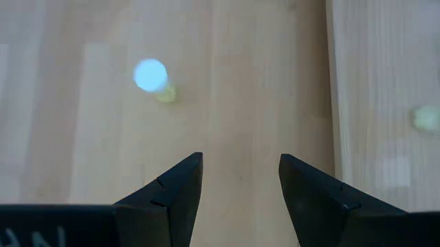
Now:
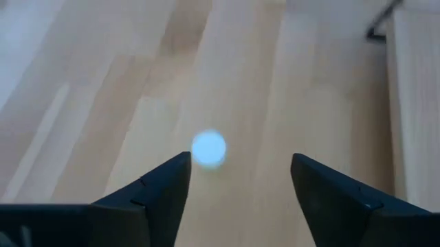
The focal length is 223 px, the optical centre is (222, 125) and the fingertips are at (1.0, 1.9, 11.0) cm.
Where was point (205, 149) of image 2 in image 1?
[150, 78]
